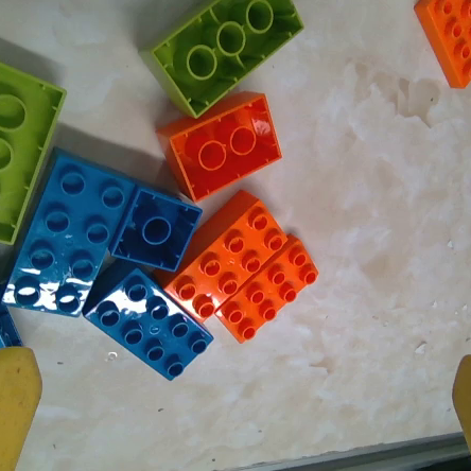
Q: Counting the orange brick at <448, 12> and the blue brick at <127, 306>, how many lie further left in the image than the blue brick at <127, 306>: one or none?
A: none
Q: If you cropped inward from the right edge of this photo, which would be cut off first, the blue brick at <127, 306> or the orange brick at <448, 12>?
A: the orange brick
Q: Which of the orange brick at <448, 12> or the blue brick at <127, 306> leaves more empty space between itself and the top of the image?
A: the blue brick
Q: Scanning the photo from top to bottom, which of the orange brick at <448, 12> or the blue brick at <127, 306> would you reach last?
A: the blue brick
